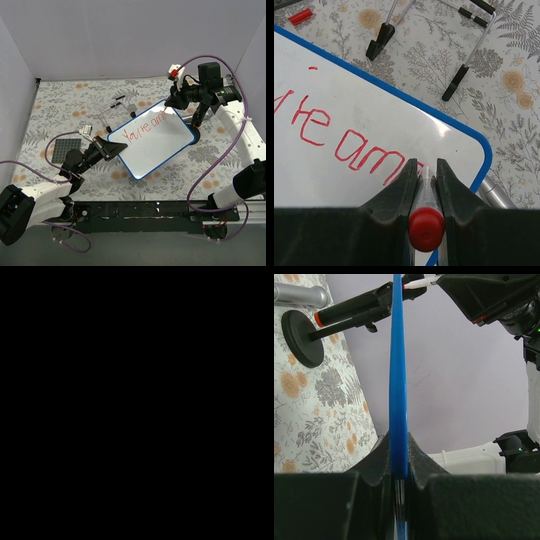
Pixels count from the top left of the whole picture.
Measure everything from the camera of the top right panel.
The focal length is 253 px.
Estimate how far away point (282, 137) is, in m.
0.222
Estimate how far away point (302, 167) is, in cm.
22.0
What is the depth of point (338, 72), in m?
0.215
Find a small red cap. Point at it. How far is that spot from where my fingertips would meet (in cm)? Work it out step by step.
Where the fingertips would meet: at (428, 164), depth ≈ 14.9 cm
Small red cap: at (301, 16), depth ≈ 45.0 cm
Ahead = object depth − fingertip depth = 45.0 − 14.9 = 30.1 cm
Right of the fingertips ≈ -23.3 cm
Down from the fingertips ≈ -22.6 cm
Distance = √(ahead² + right² + down²) = √(30.1² + (-23.3)² + (-22.6)²) = 44.3 cm
